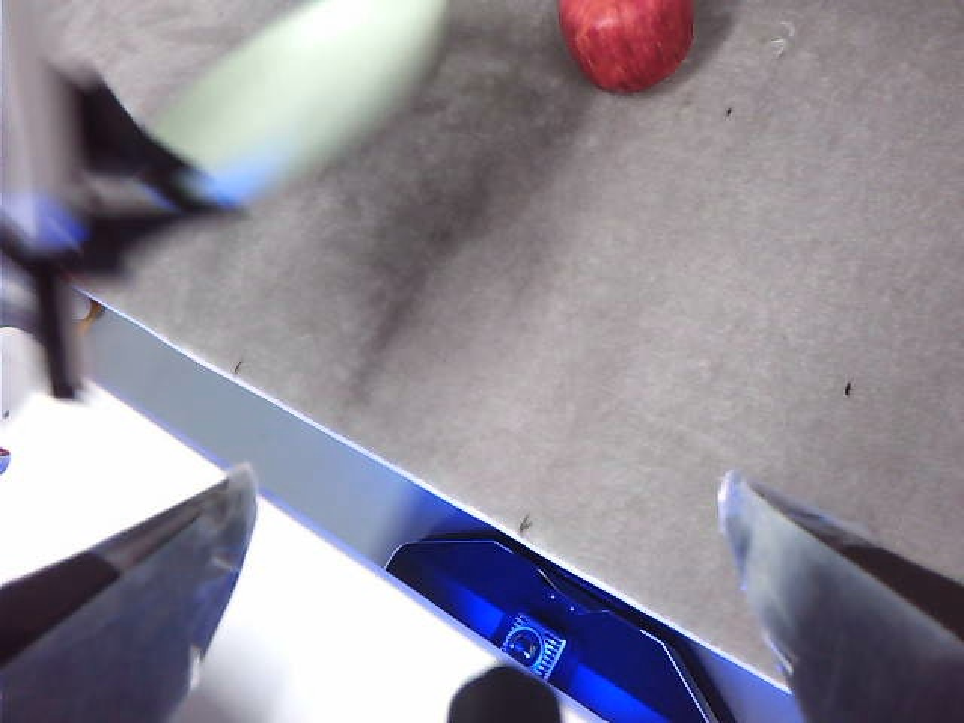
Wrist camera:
(1) In the approach direction, what's the distance between the fingertips and the apple at (627, 44)? Measure in centimetres. A rough figure will do. Spell it out.
Solution: twenty-seven centimetres
(2) Based on the wrist camera, what up or down move of the end effector aligns it with the apple at (627, 44)? Measure in centimetres. A rough figure will do. Spell it out.
Solution: up: ten centimetres
(3) In which direction and by how much should the end effector translate sideways to align with the apple at (627, 44)? Measure in centimetres. A rough figure will do. Spell it out.
Solution: right: seven centimetres
